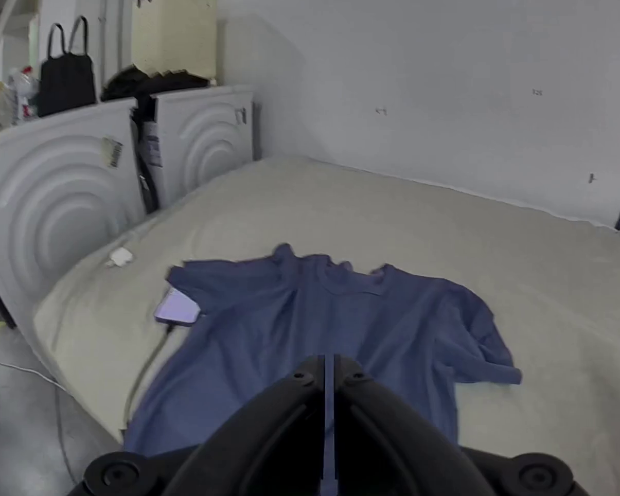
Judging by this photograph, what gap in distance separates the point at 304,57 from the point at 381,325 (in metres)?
1.258

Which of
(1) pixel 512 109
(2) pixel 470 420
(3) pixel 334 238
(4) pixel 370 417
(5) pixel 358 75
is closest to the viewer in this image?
(4) pixel 370 417

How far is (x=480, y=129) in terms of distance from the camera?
0.986 m

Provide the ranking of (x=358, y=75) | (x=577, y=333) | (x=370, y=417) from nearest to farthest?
(x=370, y=417) → (x=577, y=333) → (x=358, y=75)

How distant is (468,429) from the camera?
28.9 centimetres

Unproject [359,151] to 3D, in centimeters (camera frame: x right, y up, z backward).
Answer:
(22.4, 44.5, -127.6)

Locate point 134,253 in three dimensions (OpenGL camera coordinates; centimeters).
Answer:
(-40.6, -1.7, -60.2)

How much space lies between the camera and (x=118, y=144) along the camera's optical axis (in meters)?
0.735

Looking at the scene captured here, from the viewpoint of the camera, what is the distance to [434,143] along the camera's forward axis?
43.48 inches

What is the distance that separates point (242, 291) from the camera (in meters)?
0.509

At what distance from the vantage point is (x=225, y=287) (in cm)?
51.2

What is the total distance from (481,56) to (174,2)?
1.315m

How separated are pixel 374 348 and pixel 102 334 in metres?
0.450

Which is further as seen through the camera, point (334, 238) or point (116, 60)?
point (116, 60)

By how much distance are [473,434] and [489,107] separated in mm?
1145

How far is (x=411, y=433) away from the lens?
6.2 centimetres

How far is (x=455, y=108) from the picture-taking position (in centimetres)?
99.8

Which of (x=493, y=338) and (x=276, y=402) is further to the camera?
(x=493, y=338)

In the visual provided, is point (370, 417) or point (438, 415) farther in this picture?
point (438, 415)

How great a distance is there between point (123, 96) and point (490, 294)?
122.7cm

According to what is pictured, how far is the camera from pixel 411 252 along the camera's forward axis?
2.051 feet

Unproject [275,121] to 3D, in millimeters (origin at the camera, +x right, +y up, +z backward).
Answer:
(-184, 647, -1400)

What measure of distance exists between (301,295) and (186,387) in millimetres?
243
